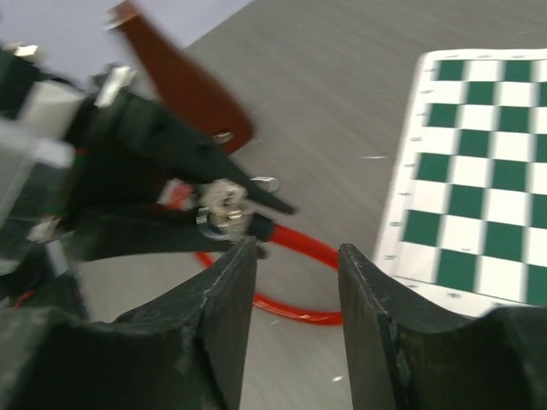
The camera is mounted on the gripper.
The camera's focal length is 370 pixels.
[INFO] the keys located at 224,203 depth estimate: 19.5 cm
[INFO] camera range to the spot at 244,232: 20.7 cm
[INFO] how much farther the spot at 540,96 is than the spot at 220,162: 19.2 cm
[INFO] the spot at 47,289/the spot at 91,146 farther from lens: the spot at 47,289
